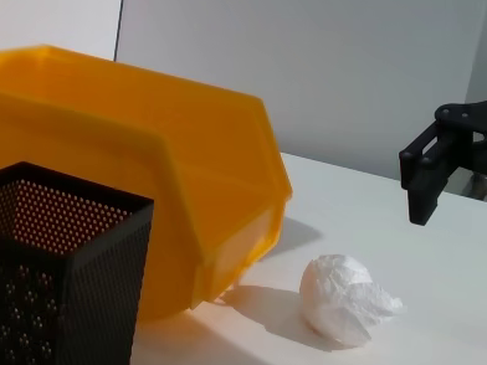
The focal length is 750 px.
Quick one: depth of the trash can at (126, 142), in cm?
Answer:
40 centimetres
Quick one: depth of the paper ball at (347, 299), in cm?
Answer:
44 centimetres
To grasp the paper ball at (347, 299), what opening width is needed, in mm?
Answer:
52 millimetres
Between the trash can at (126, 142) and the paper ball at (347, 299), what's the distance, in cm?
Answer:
16 centimetres
